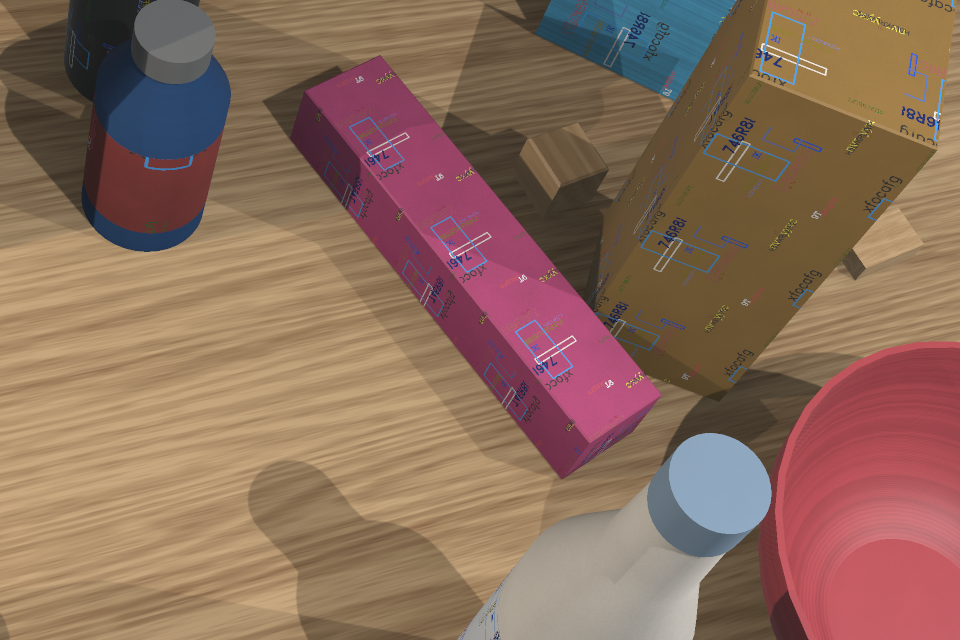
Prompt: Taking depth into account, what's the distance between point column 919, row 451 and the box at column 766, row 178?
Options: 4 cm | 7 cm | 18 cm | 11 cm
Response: 18 cm

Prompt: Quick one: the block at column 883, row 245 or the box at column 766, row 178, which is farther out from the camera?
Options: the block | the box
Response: the block

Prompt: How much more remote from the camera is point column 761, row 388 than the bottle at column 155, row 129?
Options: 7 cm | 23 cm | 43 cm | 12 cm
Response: 12 cm

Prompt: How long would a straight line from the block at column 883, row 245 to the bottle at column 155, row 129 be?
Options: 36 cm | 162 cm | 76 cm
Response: 36 cm

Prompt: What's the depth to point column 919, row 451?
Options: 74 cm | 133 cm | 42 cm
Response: 74 cm

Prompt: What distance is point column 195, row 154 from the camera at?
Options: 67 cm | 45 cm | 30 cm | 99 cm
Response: 67 cm

